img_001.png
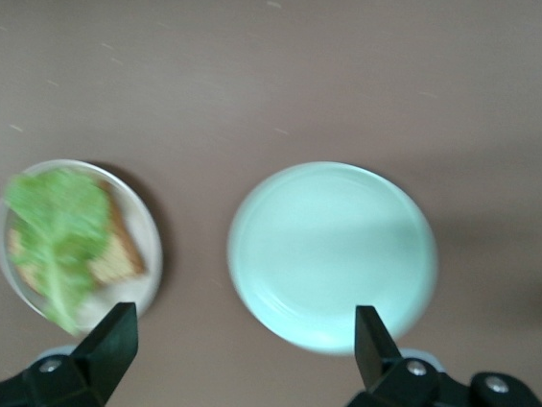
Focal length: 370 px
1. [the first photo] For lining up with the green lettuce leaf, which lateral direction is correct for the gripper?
left
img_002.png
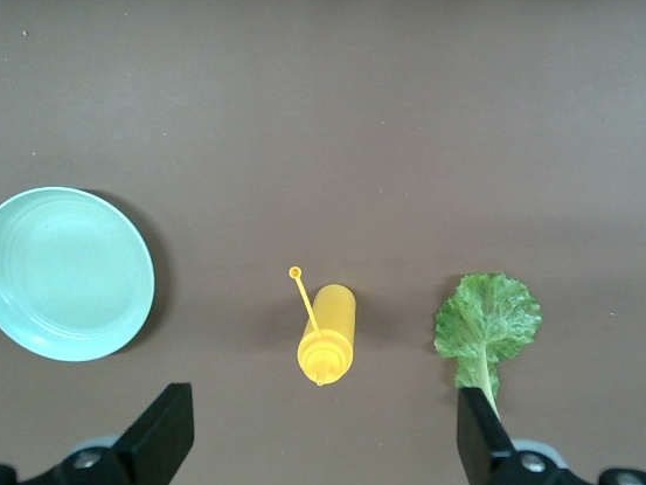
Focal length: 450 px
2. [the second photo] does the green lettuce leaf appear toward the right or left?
right
